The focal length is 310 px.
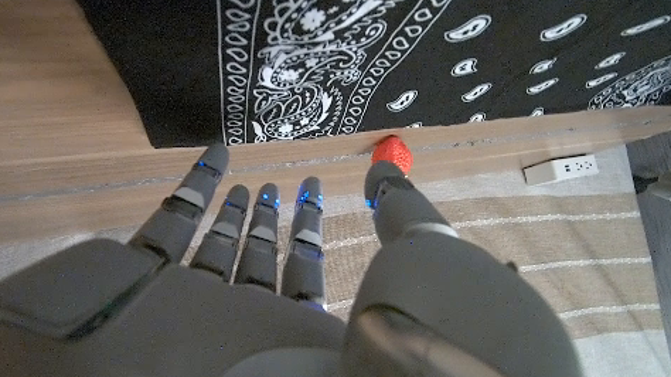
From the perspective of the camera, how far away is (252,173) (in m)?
0.394

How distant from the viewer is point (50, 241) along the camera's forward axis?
0.480m

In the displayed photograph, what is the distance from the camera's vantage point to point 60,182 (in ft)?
0.902

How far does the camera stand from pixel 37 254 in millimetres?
468

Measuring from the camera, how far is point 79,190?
0.306m

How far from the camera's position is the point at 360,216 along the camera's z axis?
2.226 feet

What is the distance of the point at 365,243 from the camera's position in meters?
0.667
